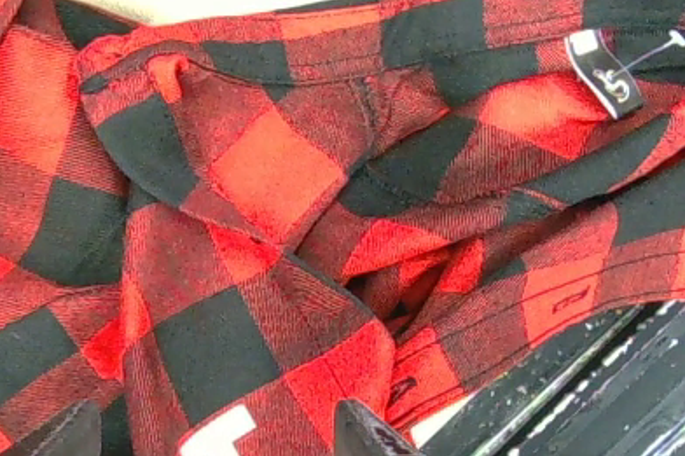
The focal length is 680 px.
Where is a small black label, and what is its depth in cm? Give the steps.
Location: (608, 67)
Endpoints: (573, 35), (632, 111)
Apparent span = √((632 − 573)² + (111 − 35)²) = 96 px
True span ≈ 3.5 cm
Depth = focal length × true span / apparent span = 680 × 3.5 / 96 = 24.8 cm
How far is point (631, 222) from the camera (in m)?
0.236
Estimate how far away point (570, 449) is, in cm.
36.8
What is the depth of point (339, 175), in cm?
24.1
